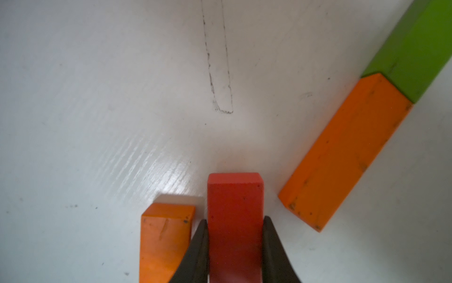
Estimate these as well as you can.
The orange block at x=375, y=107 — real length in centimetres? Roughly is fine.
About 8 centimetres, I think.
